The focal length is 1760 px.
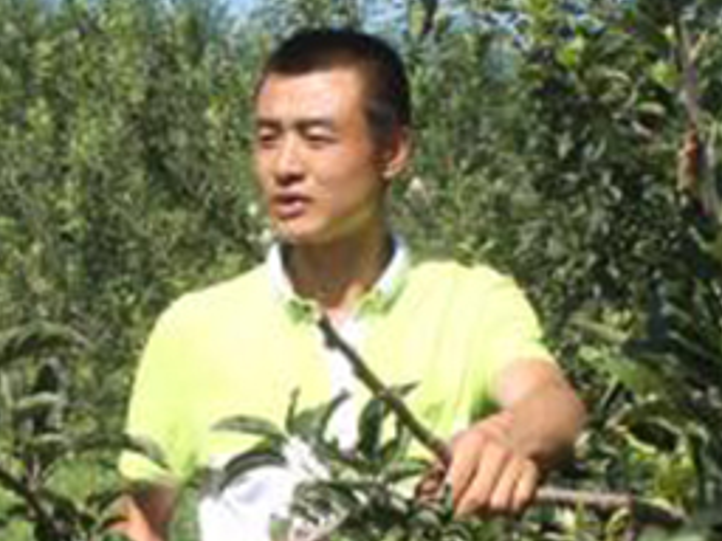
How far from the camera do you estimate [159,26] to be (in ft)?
29.0

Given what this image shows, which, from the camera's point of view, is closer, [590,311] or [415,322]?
[415,322]

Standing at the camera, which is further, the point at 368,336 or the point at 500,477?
the point at 368,336

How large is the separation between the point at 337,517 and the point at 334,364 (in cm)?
80

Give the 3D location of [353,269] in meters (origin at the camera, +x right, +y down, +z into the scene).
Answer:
(-0.01, 0.00, 2.03)

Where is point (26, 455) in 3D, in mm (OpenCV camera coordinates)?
(-201, 111, 1045)

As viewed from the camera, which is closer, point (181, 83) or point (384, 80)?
point (384, 80)

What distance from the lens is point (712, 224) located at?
0.94 metres

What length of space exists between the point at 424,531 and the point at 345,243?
33.3 inches

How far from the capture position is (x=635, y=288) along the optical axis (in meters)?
2.28

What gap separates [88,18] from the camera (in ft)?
32.6

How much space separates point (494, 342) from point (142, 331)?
6.31 m

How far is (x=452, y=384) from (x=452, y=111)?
2.24 metres

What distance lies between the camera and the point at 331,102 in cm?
198

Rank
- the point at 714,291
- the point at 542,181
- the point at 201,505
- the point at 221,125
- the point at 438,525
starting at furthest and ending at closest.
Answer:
the point at 221,125, the point at 542,181, the point at 201,505, the point at 438,525, the point at 714,291

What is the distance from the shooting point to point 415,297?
198cm

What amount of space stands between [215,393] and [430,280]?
27cm

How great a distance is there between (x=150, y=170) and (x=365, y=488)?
6.45 metres

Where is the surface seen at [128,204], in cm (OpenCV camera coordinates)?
(-112, -32, 847)

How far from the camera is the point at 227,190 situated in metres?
6.82

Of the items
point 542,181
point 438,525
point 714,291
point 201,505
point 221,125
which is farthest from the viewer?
point 221,125

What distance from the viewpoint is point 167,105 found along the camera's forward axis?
26.5 feet

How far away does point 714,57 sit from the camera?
78.7 inches
